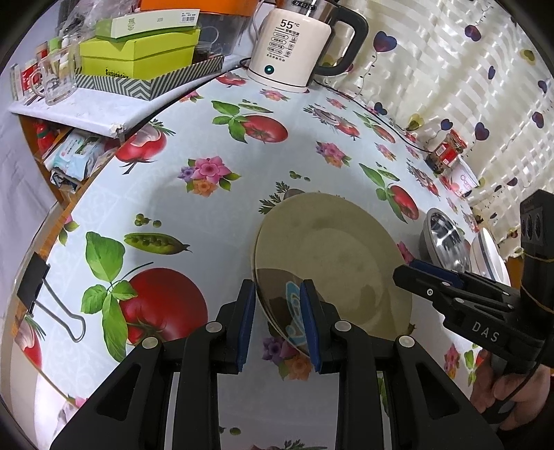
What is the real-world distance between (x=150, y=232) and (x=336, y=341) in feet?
0.506

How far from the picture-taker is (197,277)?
0.149m

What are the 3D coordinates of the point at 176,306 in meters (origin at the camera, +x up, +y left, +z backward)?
(-0.053, 0.070, -0.133)

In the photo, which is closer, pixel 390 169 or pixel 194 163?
pixel 194 163

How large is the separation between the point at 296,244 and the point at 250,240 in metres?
0.043

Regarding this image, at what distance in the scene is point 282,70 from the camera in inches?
13.08

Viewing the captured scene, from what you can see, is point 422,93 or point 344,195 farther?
point 422,93

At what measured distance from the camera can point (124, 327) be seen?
111mm

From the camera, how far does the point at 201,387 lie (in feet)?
0.154

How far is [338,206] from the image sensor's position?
0.609ft

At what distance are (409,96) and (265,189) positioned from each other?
1.864 ft

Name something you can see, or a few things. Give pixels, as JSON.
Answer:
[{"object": "white kettle", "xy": [294, 48]}]

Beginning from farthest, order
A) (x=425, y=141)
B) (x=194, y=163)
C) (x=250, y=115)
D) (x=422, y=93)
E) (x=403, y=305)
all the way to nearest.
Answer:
(x=425, y=141), (x=422, y=93), (x=250, y=115), (x=194, y=163), (x=403, y=305)

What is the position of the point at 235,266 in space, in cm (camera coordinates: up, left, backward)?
(-2.7, 3.1, -16.2)

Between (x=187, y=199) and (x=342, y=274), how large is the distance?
14.8 centimetres

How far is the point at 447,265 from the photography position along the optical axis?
0.828ft

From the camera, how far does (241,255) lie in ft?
0.552

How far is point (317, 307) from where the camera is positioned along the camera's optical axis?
9.2cm
